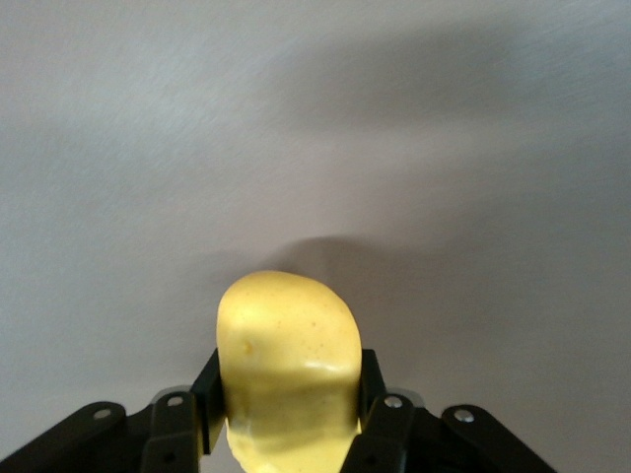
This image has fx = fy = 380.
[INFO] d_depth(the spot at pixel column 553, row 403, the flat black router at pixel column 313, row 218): flat black router not visible
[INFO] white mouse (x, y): not found
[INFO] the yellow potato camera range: 125 mm
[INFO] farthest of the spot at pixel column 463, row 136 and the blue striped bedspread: not visible
